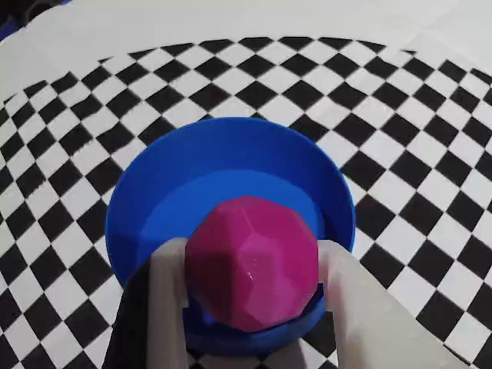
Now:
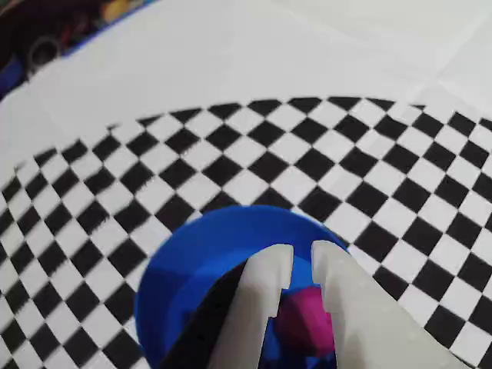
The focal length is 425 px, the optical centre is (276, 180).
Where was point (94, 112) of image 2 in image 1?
[88, 47]
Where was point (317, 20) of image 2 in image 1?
out of view
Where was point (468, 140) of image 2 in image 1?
[459, 86]
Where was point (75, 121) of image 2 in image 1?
[68, 56]
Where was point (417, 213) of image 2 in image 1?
[405, 146]
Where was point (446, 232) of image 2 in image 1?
[435, 168]
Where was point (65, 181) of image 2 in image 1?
[52, 108]
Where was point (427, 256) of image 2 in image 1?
[415, 189]
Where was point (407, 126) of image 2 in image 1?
[397, 67]
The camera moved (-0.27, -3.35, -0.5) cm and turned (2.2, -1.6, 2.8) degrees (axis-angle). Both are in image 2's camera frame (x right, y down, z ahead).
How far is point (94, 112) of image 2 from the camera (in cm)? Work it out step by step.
In image 1: (88, 47)
Lens distortion: too large to triangulate
Estimated depth ≈ 30.4 cm
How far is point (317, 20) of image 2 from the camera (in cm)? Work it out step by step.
In image 1: out of view, so can't triangulate
Estimated depth ≈ 36.1 cm
